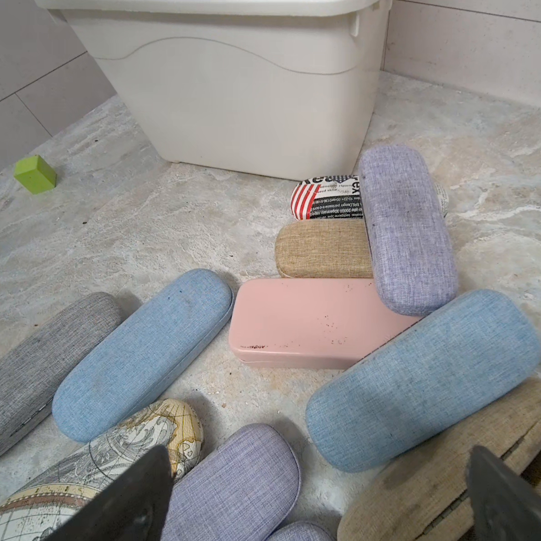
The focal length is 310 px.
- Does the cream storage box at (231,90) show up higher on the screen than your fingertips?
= yes
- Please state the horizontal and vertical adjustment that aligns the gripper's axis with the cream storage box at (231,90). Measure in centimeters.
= left 8.0; up 11.2
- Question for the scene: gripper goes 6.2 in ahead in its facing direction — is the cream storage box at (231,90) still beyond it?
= yes
